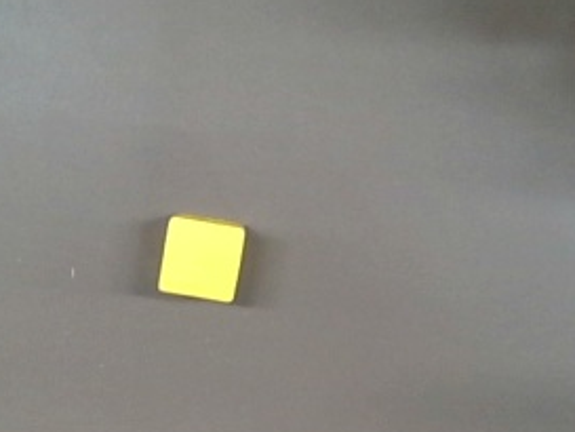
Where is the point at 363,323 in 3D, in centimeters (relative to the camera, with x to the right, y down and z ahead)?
(5.3, 7.7, 58.3)

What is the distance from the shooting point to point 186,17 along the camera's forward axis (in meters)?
0.566

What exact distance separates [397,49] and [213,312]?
0.220 meters

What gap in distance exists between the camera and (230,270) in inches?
21.00

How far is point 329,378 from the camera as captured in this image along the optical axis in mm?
583

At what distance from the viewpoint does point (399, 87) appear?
57.7cm

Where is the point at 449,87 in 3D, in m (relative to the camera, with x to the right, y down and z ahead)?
(0.109, -0.086, 0.579)

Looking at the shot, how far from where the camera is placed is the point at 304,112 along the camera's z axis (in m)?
0.574

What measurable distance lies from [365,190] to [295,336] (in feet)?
0.371

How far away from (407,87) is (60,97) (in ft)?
0.784

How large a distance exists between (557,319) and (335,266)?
0.161m

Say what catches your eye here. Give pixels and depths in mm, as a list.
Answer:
- block (203, 258): 532 mm

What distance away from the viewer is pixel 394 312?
1.915 feet

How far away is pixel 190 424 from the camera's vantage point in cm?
57.9

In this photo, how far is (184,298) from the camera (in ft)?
1.886
